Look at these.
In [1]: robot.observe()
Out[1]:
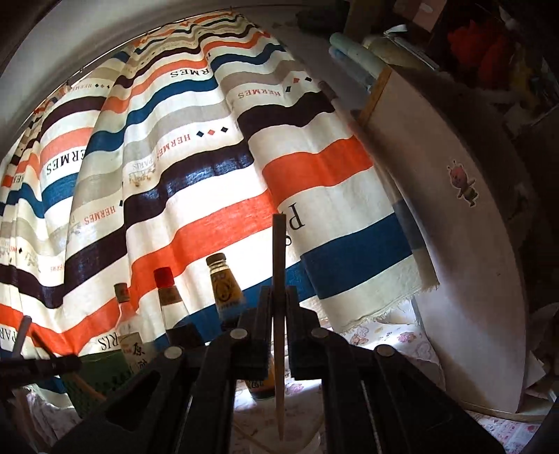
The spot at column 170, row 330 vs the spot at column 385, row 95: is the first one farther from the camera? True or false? true
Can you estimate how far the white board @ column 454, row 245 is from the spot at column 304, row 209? about 20.0 centimeters
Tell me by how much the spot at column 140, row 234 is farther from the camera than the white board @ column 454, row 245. about 16.1 centimeters
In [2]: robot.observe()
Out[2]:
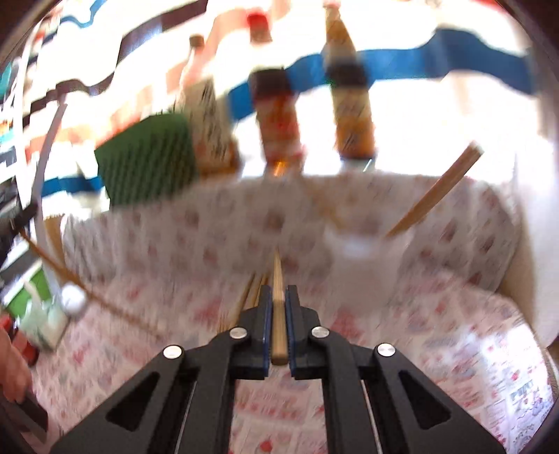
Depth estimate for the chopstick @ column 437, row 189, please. about 12.4 centimeters
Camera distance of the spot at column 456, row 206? about 22.3 centimeters
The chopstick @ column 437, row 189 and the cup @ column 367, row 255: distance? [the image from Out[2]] about 8.8 centimeters
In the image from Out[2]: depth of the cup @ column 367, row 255 about 18.4 centimeters
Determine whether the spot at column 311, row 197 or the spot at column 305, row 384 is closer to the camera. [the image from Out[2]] the spot at column 305, row 384
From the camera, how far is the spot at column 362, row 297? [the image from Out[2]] about 22.0 centimeters
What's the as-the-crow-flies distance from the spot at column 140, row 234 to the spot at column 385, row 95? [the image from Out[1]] about 46.4 centimeters
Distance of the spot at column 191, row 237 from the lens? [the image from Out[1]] about 34.5 centimeters
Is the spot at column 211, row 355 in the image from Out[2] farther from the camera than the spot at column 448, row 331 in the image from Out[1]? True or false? false
